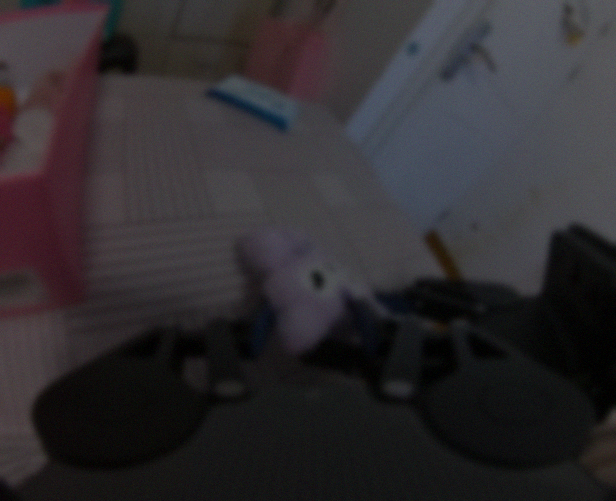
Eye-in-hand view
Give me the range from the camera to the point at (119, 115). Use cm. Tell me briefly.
The depth is 24 cm.

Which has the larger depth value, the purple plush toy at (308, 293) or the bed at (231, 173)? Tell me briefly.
It would be the bed.

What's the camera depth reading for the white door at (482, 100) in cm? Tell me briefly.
76 cm or so.

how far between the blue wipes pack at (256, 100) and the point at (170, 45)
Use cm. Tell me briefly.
That's roughly 81 cm.

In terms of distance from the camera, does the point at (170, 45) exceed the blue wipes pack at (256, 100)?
yes

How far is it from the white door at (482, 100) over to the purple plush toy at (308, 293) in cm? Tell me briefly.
~97 cm

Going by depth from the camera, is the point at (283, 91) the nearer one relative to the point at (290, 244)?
no

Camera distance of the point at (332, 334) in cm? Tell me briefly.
About 15 cm.

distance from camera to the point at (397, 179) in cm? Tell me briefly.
99 cm.

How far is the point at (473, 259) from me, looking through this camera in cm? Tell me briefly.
I'd estimate 141 cm.

